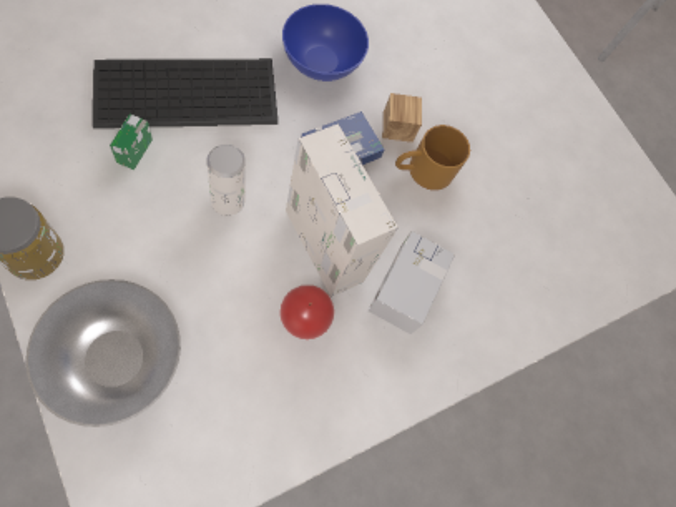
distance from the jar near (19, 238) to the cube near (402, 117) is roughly 24 inches
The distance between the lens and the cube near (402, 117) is 38 inches.
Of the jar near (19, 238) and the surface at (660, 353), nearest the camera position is the jar near (19, 238).
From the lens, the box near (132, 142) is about 34 inches away.
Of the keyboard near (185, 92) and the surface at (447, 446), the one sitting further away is the surface at (447, 446).
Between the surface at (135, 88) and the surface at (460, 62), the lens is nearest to the surface at (135, 88).
